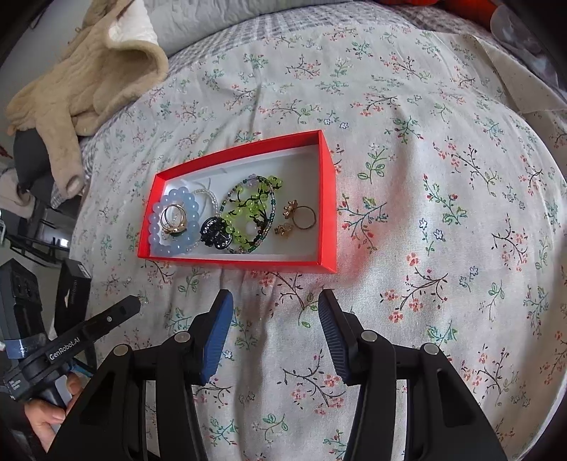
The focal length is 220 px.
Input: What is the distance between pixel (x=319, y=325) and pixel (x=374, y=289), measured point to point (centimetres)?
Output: About 4.9 centimeters
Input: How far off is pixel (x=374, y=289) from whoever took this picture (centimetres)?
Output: About 14.9 centimeters
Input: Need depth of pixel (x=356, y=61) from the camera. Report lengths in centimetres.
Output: About 23.4 centimeters
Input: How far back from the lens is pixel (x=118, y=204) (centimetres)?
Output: About 30.8 centimeters
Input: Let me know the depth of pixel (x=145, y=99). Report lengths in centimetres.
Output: About 34.1 centimeters
